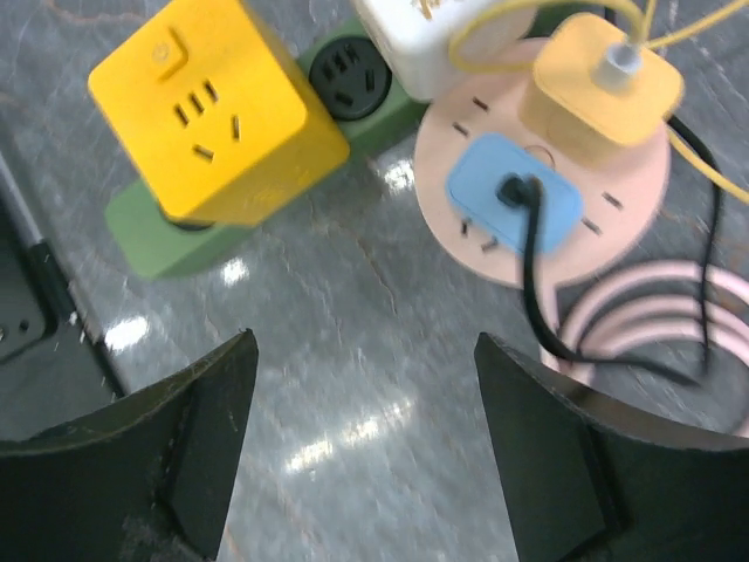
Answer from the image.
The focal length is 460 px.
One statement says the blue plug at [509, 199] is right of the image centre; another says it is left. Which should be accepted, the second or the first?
the first
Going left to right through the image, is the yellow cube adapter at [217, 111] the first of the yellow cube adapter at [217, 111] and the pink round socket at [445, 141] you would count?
yes
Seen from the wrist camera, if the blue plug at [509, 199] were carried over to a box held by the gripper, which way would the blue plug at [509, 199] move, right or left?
left
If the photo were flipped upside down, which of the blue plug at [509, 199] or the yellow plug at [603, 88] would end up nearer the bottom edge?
the yellow plug
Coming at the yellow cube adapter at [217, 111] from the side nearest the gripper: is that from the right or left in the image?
right
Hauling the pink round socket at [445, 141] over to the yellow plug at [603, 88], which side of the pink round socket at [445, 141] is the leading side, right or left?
right
